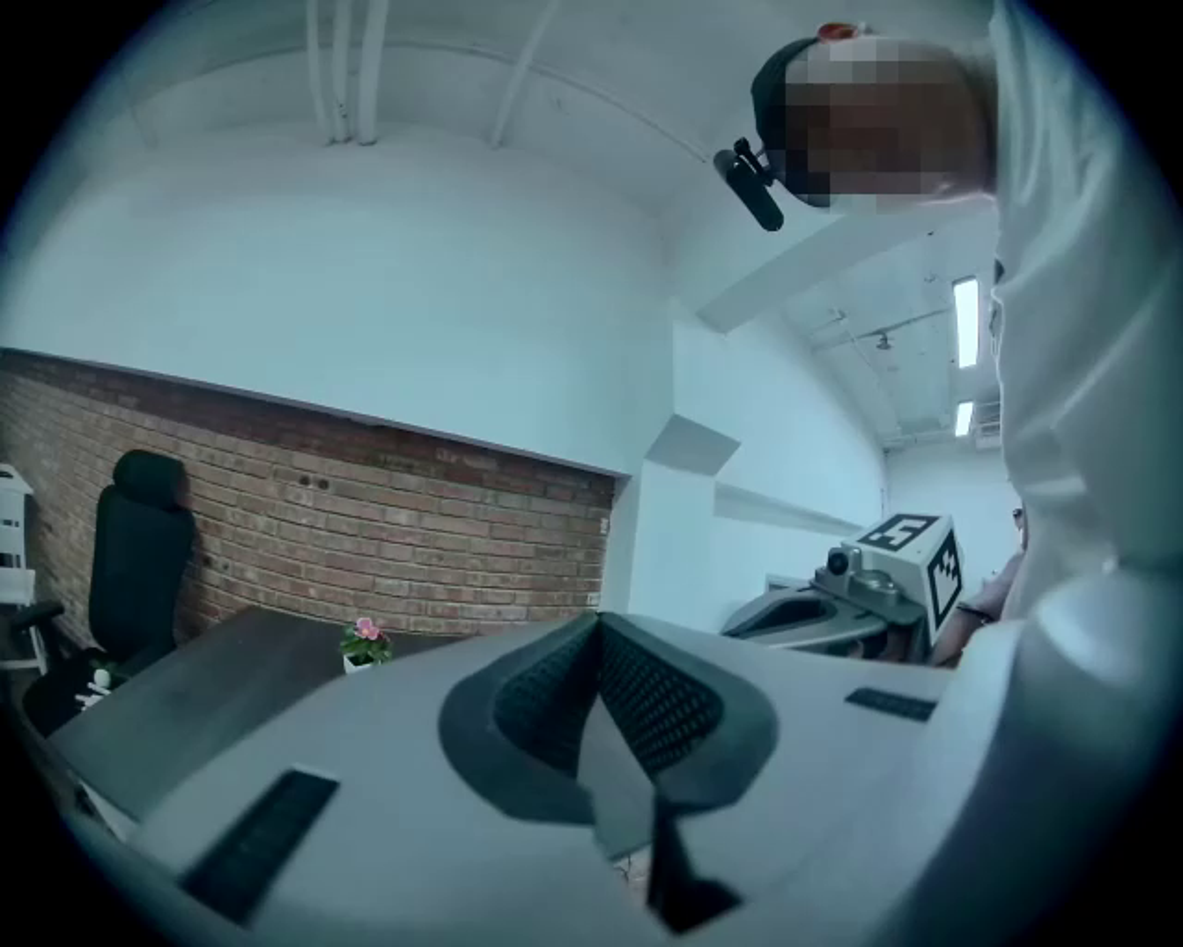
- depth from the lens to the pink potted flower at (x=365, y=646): 18.3 inches
